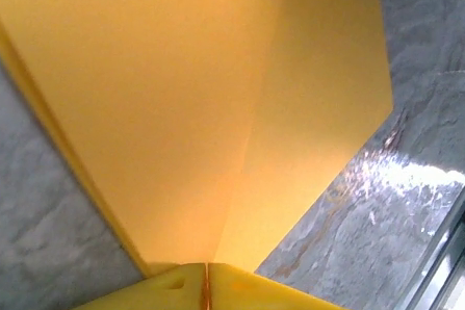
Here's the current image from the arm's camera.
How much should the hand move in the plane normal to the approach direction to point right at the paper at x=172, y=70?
0.6cm left, 4.9cm up
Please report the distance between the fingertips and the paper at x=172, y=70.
5.0cm
